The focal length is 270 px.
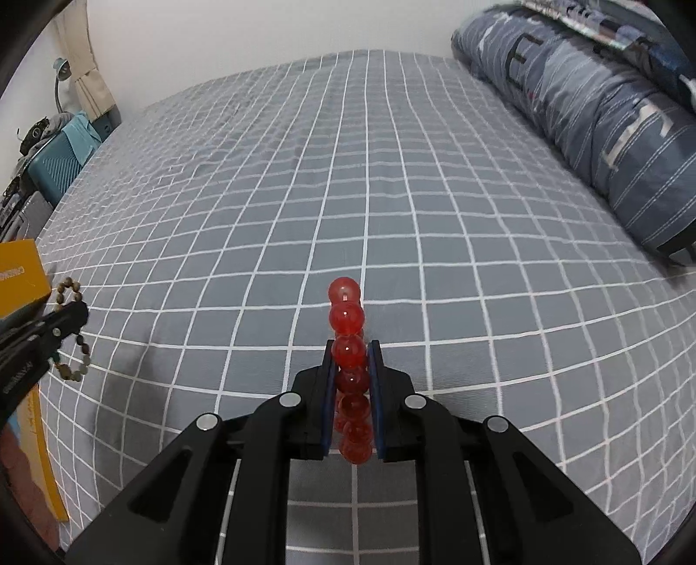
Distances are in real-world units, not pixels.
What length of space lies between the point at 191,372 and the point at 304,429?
0.165 m

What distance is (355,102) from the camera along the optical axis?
0.493m

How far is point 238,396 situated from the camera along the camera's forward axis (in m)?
0.169

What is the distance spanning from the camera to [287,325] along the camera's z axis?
0.202m

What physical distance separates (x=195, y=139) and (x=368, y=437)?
671 mm

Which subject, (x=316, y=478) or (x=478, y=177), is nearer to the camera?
(x=316, y=478)

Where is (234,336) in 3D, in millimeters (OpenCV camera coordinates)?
(-91, 43, 199)

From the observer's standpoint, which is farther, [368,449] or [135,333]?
[135,333]

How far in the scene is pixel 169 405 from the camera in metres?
0.163

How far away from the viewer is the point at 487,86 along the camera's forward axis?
518mm

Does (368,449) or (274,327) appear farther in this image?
(274,327)

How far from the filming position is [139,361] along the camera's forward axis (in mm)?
186

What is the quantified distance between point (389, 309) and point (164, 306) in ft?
0.710

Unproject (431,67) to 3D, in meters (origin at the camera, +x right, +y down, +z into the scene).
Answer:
(0.239, -0.633, 0.572)

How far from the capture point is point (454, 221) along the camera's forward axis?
25.8cm

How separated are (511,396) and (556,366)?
4.9 cm

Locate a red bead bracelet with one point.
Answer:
(346,313)

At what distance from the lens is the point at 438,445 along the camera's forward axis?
53 mm

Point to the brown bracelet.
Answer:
(69, 283)
